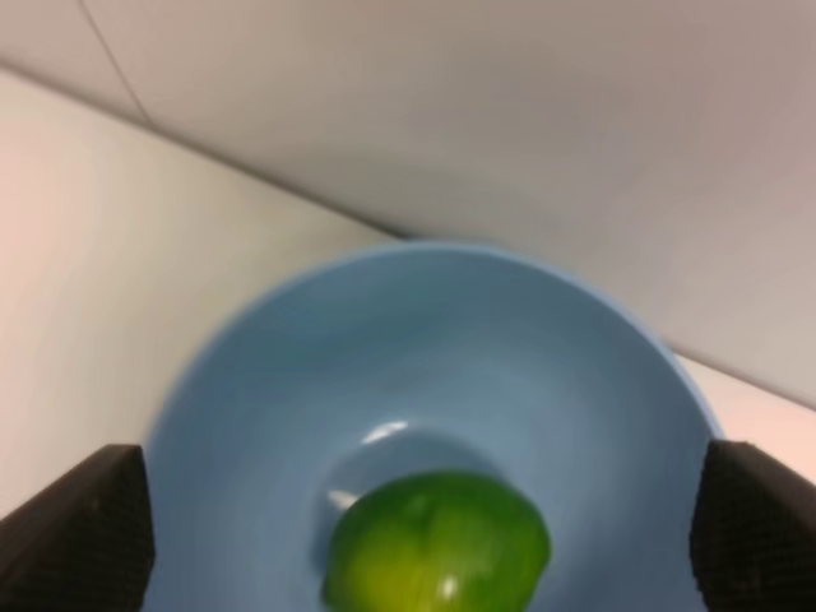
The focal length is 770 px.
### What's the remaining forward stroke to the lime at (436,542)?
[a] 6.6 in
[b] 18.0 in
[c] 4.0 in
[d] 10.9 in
[c]

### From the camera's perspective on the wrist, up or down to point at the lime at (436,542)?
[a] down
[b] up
[a]

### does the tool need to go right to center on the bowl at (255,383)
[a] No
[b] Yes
[a]

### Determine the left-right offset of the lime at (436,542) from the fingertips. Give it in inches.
right by 0.2 in

